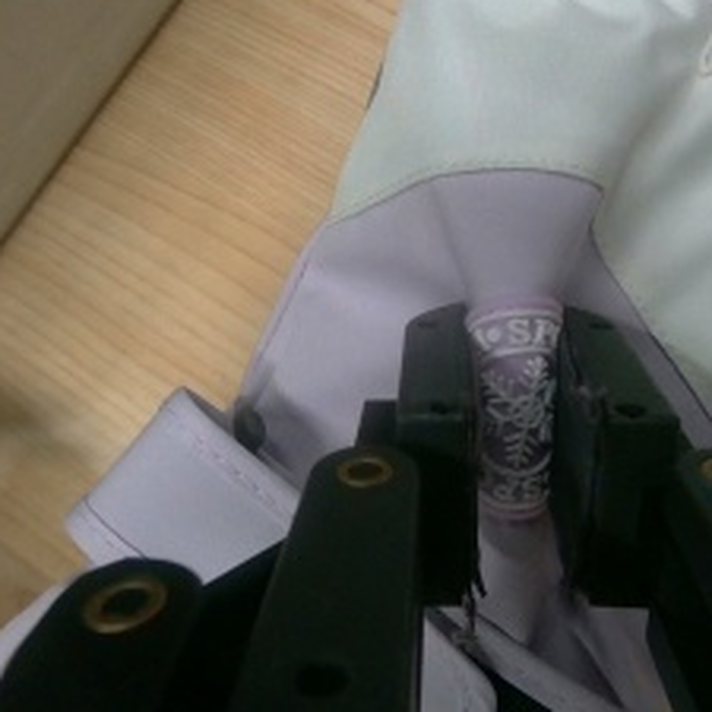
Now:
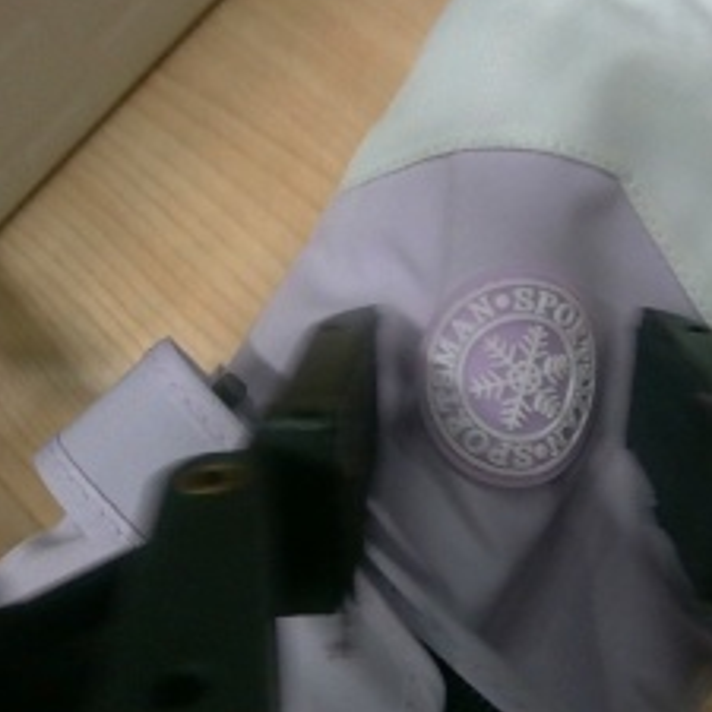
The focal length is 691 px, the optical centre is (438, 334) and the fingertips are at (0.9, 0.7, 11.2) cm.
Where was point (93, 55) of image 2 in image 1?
[16, 143]
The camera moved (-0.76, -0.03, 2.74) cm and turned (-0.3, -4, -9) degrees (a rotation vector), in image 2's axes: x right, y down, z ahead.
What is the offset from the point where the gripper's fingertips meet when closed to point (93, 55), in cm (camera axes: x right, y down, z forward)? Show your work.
Same point in image 1: (16, 143)
Lens distortion: small
Corrected for the turn = (16, 143) rotated by (0.3, 4, 9) degrees = (112, 89)
Disparity in y = 89 - 55 = 34 px
Pixels from centre = 89 - 334 = -245 px
Depth = (focal length × move down - pixels from centre × move ahead) / disparity = (691 × (-0.03) - (-245) × 2.74) / 34 = (-20.73 - (-671.3)) / 34 = 650.57 / 34 = 19.1 cm
Right of the camera = (x - centre x) × depth / focal length = (93 - 438) × 19.1 / 691 = -9.5 cm
Down from the camera = (y - centre y) × depth / focal length = (55 - 334) × 19.1 / 691 = -7.7 cm
Offset = (right, down, depth) - fingertips = (-9.5, -7.7, 19.1) - (0.9, 0.7, 11.2) = (-10.4, -8.4, 7.9) cm
Between the fingers? no
